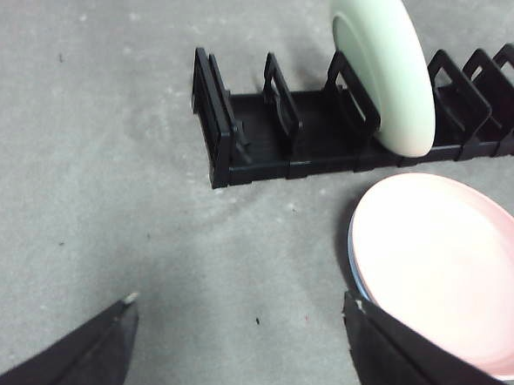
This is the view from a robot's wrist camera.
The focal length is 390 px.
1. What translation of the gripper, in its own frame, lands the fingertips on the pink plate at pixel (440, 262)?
right: 192 mm, down: 113 mm and forward: 240 mm
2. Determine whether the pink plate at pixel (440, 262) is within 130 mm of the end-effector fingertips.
no
